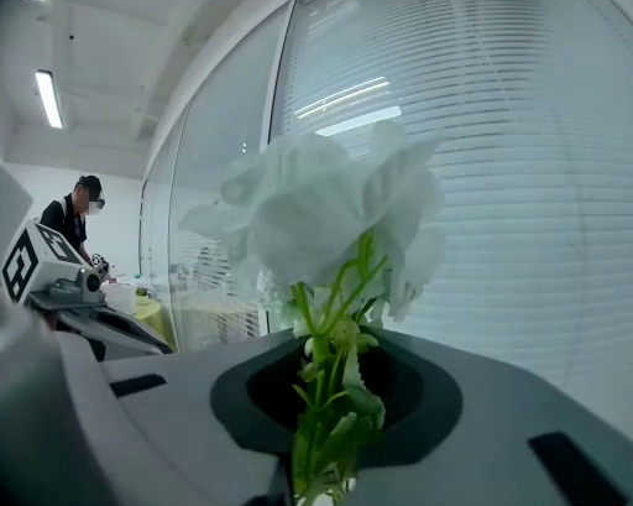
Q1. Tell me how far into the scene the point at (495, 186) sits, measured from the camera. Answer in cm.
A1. The z-distance from the camera to the point at (495, 186) is 19.1 centimeters.

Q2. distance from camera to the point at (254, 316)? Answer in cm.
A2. Seen from the camera, the point at (254, 316) lies at a depth of 52.7 centimeters.

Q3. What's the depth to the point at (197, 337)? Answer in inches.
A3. Looking through the camera, the point at (197, 337) is about 34.8 inches away.

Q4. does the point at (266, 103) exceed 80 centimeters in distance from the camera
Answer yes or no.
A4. No.

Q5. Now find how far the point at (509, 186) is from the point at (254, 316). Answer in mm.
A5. The point at (254, 316) and the point at (509, 186) are 641 millimeters apart.

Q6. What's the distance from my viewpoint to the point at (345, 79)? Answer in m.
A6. The range from the camera to the point at (345, 79) is 0.328 meters.

